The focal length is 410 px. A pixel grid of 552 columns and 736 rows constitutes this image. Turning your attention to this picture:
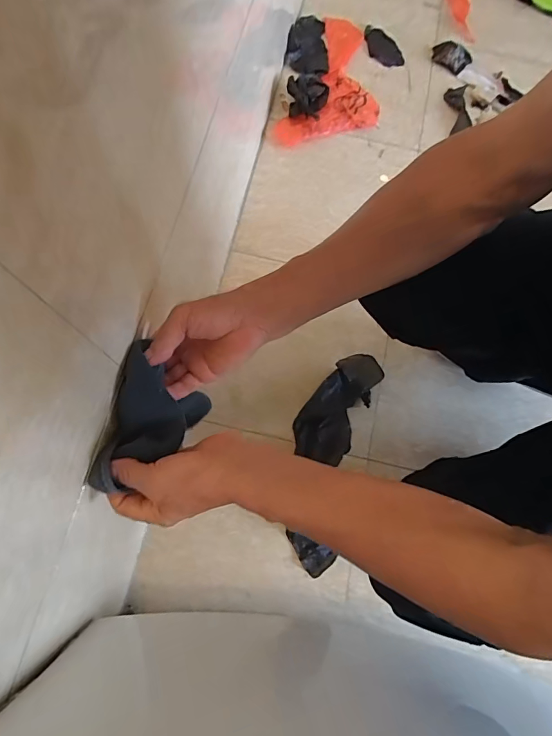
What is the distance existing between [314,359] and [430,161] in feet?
1.22

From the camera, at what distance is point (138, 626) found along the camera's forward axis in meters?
0.45

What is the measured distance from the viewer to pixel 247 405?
25.23 inches

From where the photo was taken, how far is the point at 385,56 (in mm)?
827

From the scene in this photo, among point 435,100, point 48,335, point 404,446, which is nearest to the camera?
point 48,335

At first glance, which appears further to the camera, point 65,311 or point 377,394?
point 377,394

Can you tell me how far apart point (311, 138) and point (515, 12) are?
1.784 feet

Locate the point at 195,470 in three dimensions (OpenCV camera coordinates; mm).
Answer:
(-62, 79, 314)

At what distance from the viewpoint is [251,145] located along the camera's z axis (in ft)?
2.67

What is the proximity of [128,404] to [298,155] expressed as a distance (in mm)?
610

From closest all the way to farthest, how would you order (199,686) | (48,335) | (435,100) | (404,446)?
(48,335) < (199,686) < (404,446) < (435,100)

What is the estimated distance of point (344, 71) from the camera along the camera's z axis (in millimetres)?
808

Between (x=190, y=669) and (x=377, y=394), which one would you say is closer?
(x=190, y=669)

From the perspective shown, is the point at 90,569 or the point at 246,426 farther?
the point at 246,426

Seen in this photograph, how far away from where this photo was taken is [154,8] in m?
0.28

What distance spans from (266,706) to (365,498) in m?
0.23

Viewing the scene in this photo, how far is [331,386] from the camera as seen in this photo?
25.12 inches

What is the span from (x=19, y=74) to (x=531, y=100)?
30.3 cm

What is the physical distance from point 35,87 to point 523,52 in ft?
3.28

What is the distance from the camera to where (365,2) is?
873 millimetres

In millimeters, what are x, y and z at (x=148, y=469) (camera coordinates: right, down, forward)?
(-103, 82, 329)

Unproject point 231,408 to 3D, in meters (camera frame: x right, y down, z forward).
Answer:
(-0.068, 0.062, 0.635)

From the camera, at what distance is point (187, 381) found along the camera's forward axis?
1.311 feet
